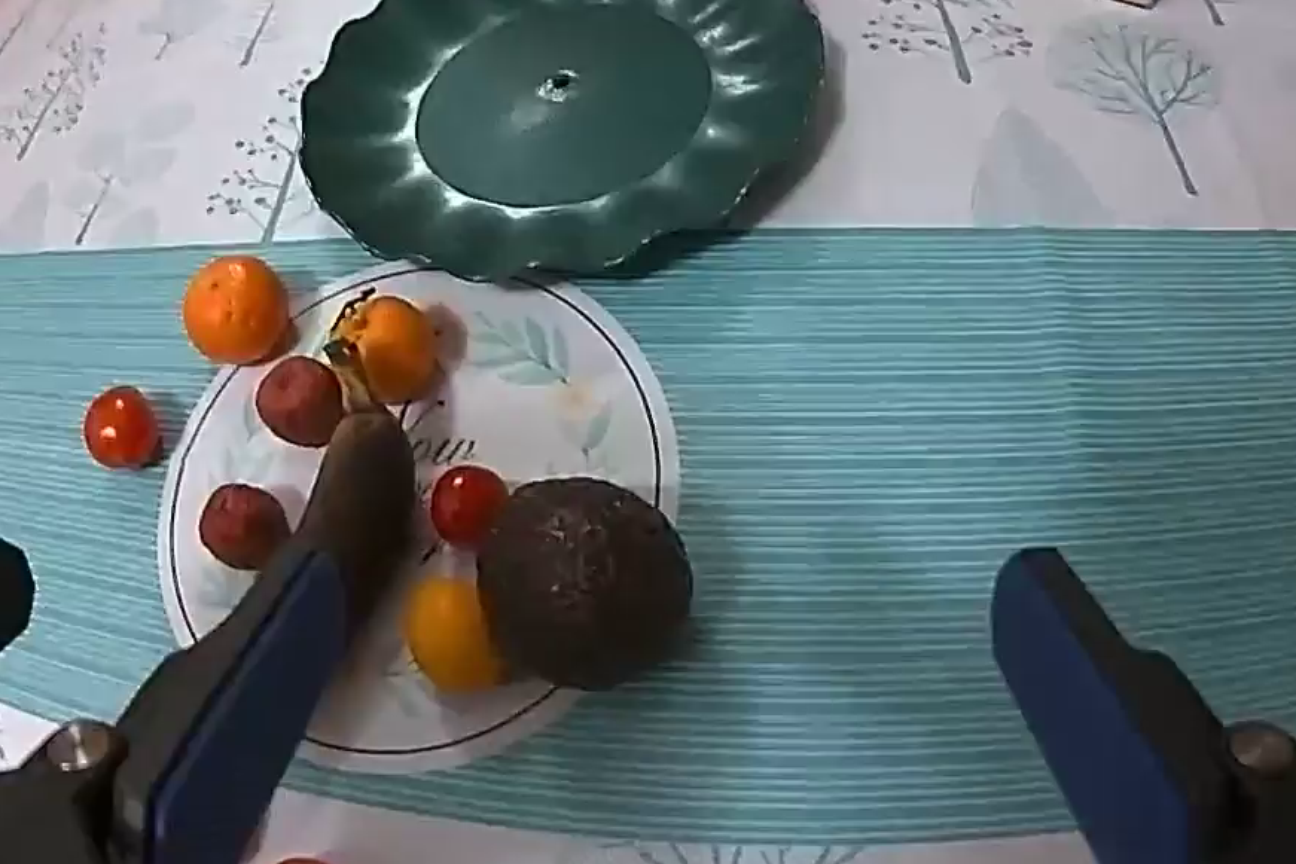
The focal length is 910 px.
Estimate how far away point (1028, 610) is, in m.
0.103
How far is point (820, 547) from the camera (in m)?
0.262
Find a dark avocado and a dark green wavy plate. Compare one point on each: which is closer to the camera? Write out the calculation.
Dark avocado: pixel (585, 573), depth ~ 20.5 cm
Dark green wavy plate: pixel (560, 97), depth ~ 35.6 cm
Depths: 20.5 < 35.6
Closer to the camera: dark avocado
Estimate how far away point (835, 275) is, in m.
0.312
